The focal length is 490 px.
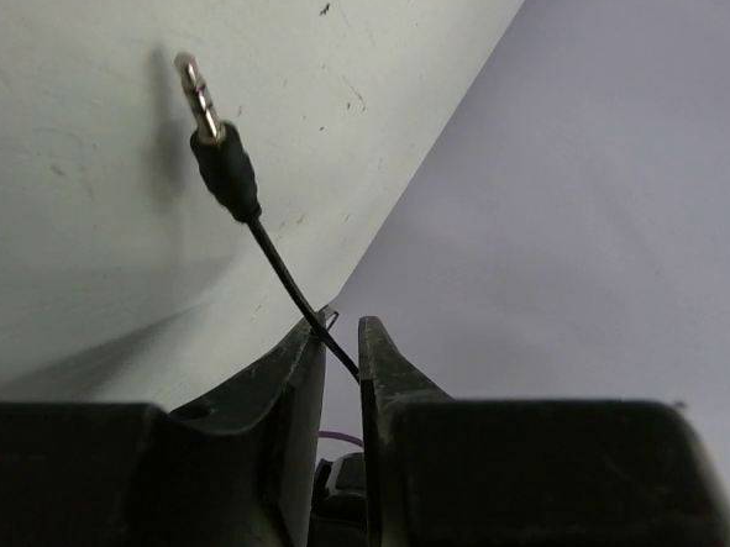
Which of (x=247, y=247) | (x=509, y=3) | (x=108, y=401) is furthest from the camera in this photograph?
(x=509, y=3)

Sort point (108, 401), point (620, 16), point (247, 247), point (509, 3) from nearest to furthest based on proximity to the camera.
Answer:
point (108, 401)
point (247, 247)
point (509, 3)
point (620, 16)

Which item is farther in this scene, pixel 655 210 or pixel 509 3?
pixel 655 210

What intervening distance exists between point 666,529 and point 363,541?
1.018ft

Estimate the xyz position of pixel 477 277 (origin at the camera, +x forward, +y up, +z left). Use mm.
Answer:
(583, -4, -134)

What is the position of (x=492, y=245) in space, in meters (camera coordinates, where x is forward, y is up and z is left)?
(0.573, 0.034, -0.150)

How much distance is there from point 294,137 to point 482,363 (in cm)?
51.5

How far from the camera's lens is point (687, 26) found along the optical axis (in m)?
0.51

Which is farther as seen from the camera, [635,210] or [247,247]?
[635,210]

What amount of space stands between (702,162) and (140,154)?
61.9 centimetres

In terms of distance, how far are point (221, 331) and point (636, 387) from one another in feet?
1.80

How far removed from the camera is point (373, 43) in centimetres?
15.4

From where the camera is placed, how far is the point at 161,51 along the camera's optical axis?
0.224 ft

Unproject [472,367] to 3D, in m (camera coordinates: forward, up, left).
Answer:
(0.605, -0.116, -0.133)

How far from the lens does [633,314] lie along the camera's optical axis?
1.856 ft

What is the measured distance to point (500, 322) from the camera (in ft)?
1.94

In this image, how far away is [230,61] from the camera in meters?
0.09

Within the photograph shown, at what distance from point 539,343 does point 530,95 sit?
0.948ft

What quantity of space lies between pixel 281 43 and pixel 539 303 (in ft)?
1.76

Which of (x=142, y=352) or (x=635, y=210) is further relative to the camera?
(x=635, y=210)

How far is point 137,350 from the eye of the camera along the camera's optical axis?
0.408 feet

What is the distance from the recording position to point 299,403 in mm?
94

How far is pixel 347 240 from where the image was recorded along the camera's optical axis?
1.235 ft
